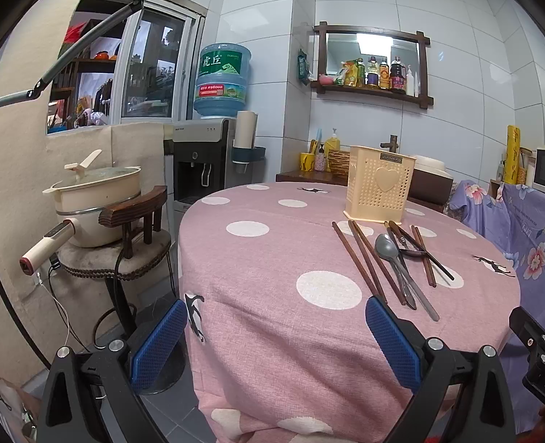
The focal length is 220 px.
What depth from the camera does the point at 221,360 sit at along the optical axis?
0.565 feet

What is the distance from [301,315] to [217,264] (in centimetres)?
12.1

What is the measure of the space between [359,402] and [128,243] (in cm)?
52.0

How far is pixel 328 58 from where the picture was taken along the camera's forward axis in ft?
3.820

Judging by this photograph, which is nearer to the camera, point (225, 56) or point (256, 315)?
point (256, 315)

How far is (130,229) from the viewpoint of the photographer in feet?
1.417

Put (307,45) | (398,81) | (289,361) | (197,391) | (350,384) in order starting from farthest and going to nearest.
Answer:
1. (307,45)
2. (398,81)
3. (197,391)
4. (289,361)
5. (350,384)

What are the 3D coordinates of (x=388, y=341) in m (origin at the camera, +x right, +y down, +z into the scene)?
(0.051, 0.051, 0.077)

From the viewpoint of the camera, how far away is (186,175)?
105.4 centimetres

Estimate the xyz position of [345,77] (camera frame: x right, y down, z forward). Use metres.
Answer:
(0.431, -0.873, 1.086)

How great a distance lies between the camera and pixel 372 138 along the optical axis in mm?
1211

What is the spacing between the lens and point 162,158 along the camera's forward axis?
0.986m

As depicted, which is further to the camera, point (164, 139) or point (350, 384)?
point (164, 139)

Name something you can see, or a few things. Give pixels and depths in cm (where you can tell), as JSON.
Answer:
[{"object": "water dispenser", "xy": [207, 162]}, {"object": "chair", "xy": [131, 227], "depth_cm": 43.5}, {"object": "cream pot", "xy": [94, 195], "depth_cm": 39.0}]

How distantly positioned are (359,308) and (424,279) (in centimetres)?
12.6

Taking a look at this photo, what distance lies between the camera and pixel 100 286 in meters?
0.745

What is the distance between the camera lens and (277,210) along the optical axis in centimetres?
47.3

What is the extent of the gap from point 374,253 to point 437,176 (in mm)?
697
